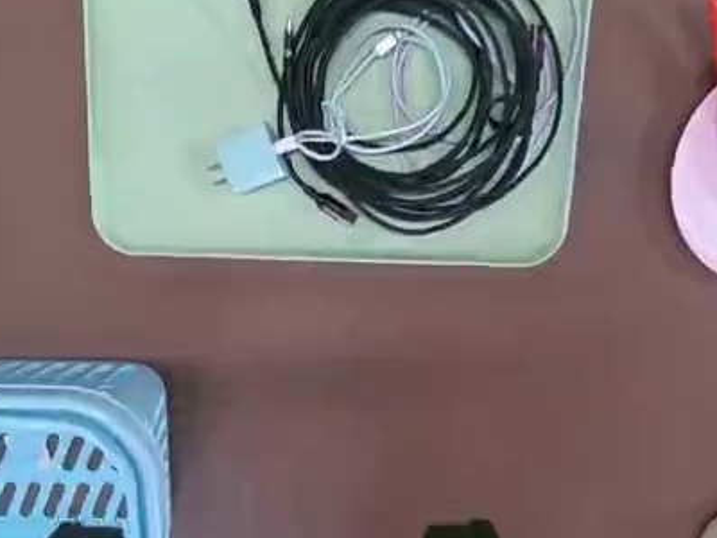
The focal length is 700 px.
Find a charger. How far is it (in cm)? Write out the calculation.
Position in the image: (250, 160)
Edges: (220, 172), (291, 142)
Apparent size = sqrt((291 - 220)^2 + (172 - 142)^2) = 77 px
Physical size: about 6.1 cm
Depth = focal length * physical size / apparent size = 700 * 6.1 / 77 = 55.5 cm
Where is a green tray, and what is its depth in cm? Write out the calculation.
Position in the image: (158, 76)
Edges: (87, 71), (584, 87)
Apparent size = sqrt((584 - 87)^2 + (87 - 71)^2) = 497 px
Physical size: about 37.9 cm
Depth = focal length * physical size / apparent size = 700 * 37.9 / 497 = 53.4 cm
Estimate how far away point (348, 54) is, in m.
0.53
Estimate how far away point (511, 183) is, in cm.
53.5
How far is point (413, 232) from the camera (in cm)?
55.1
